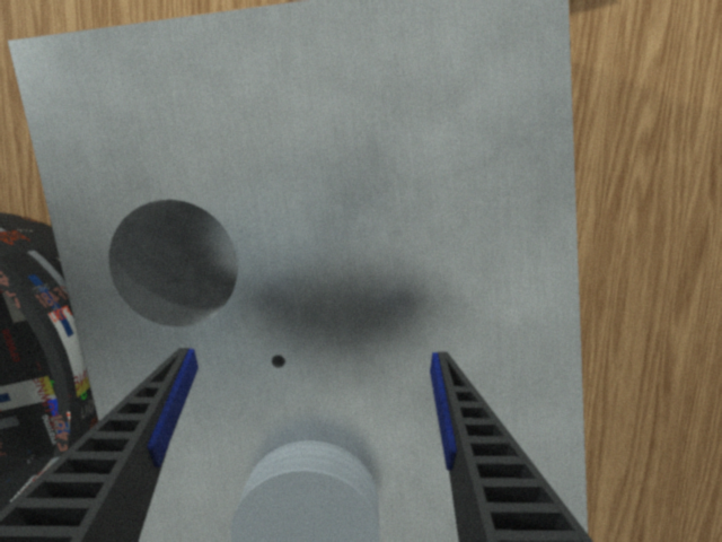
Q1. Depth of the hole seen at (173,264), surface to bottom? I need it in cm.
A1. 6.8

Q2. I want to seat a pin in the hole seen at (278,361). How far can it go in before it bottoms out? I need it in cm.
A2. 0.9

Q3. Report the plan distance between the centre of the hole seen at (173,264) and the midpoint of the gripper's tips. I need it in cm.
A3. 5.6

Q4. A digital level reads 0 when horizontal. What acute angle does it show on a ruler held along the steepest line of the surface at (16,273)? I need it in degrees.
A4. 88

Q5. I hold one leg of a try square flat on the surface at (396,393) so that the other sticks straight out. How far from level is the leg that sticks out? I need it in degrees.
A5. 90

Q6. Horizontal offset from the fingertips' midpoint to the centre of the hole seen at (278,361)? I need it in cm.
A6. 2.5

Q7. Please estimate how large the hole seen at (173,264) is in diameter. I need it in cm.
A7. 4.5

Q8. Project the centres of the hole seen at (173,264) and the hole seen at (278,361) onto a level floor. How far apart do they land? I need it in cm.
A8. 5.0

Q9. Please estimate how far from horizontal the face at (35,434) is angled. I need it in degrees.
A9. 0

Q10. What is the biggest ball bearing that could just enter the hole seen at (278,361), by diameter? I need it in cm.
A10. 0.5

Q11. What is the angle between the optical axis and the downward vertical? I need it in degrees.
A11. 11

